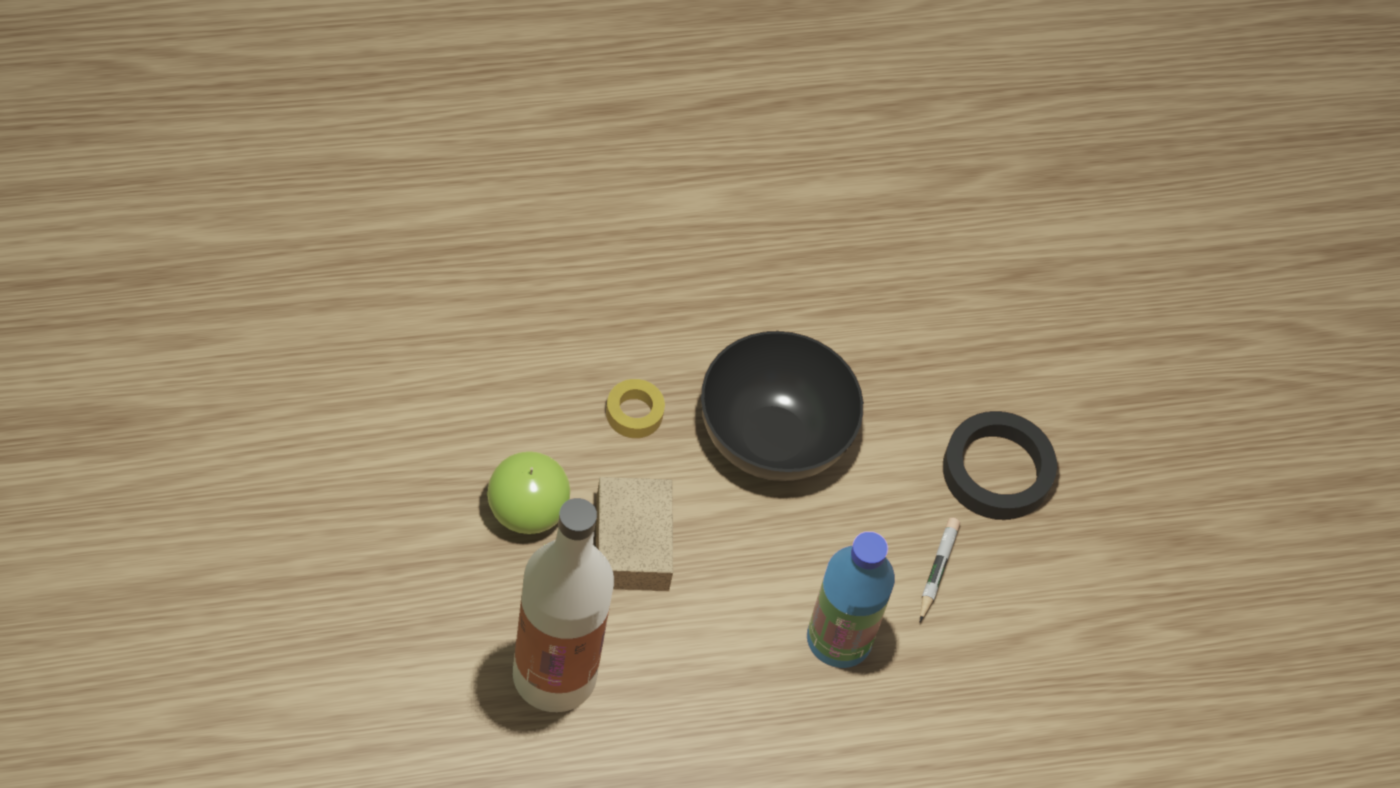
| pixel 41,360 depth value | 8.6 ft |
| the bowl at 781,405 depth value | 8.7 ft |
| the box at 636,531 depth value | 8.3 ft |
| pixel 662,518 depth value | 8.4 ft |
| pixel 760,433 depth value | 8.7 ft |
| pixel 183,512 depth value | 8.4 ft |
